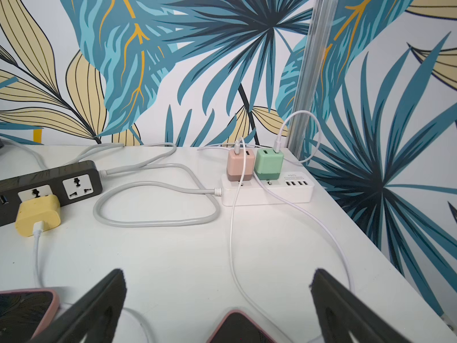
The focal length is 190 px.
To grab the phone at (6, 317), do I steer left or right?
Left.
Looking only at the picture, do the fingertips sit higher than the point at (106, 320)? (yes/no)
Yes.
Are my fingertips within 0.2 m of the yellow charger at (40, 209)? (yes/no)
No.
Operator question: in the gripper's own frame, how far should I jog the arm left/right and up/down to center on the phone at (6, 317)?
Left: 18.3 cm / down: 9.2 cm.
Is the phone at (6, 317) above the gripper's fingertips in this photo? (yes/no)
No.
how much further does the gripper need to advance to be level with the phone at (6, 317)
~3.0 cm.
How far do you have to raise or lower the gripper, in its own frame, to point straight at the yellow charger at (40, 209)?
Down: 7.1 cm.
